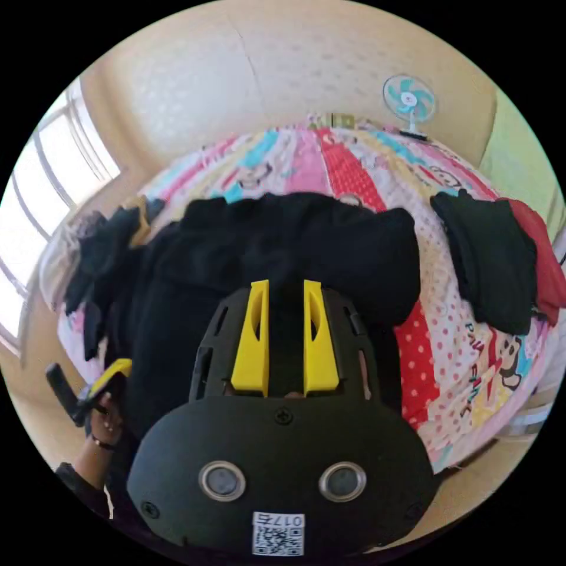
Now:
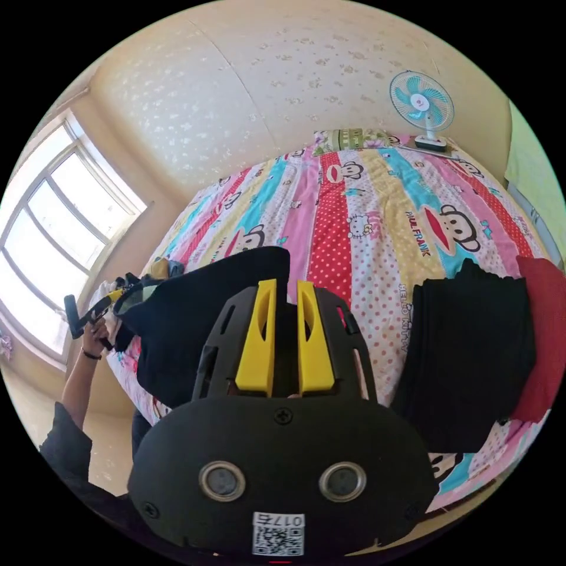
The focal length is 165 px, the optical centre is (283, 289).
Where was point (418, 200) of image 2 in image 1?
[409, 160]
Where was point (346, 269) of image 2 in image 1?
[368, 184]
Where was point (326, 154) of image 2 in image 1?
[319, 129]
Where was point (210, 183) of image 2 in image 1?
[191, 150]
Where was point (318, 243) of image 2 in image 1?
[333, 170]
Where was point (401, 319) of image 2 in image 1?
[428, 216]
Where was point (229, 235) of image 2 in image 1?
[225, 172]
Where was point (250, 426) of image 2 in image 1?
on the gripper
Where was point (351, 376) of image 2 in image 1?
on the gripper
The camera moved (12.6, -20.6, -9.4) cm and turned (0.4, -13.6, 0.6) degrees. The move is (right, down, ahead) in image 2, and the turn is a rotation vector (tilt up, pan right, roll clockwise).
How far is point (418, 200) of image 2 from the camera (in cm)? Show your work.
In image 1: (409, 160)
Lens distortion: too large to triangulate
Depth by eye ≈ 37.1 cm
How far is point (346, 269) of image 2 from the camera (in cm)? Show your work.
In image 1: (368, 184)
Lens distortion: too large to triangulate
Depth by eye ≈ 35.8 cm
